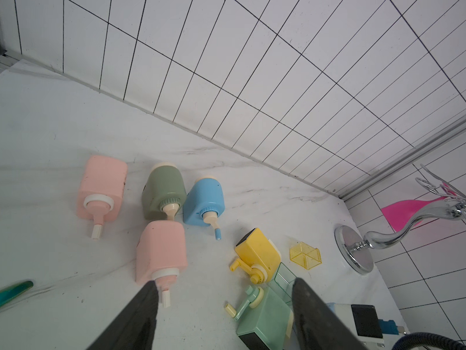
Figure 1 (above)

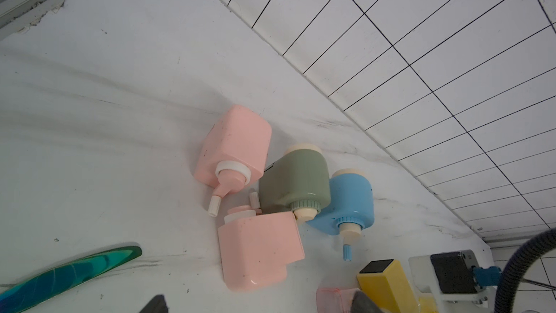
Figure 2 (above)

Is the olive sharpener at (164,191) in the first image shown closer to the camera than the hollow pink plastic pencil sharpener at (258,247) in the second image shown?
nope
